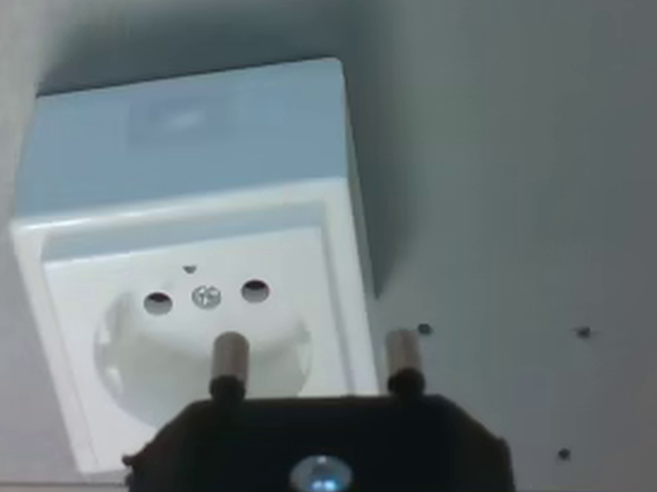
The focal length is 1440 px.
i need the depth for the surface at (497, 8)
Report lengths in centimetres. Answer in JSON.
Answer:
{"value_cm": 28.3}
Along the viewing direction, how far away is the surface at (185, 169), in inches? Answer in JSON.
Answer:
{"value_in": 10.3}
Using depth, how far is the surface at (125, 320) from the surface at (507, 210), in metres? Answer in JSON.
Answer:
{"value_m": 0.086}
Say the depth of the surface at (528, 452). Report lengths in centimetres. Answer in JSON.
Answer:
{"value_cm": 34.9}
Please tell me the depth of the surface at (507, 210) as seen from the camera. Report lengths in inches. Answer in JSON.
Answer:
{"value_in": 12.2}
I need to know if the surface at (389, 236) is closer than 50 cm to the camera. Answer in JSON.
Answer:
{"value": true}
